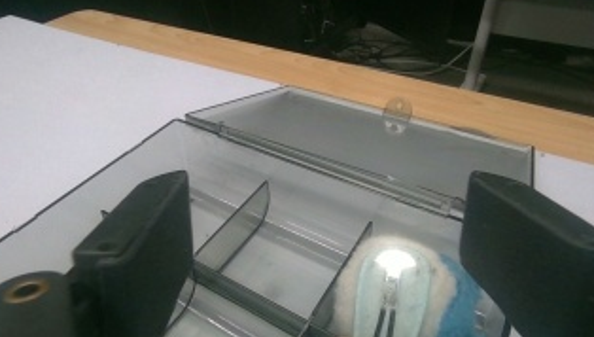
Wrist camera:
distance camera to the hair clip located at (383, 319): 14.2 cm
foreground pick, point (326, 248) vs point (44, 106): point (326, 248)
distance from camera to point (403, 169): 25.9 cm
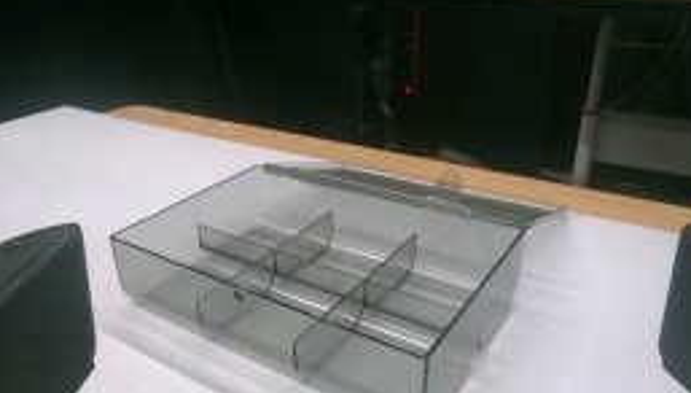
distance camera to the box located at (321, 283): 32.5 cm
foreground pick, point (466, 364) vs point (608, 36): point (466, 364)
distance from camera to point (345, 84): 201.3 cm
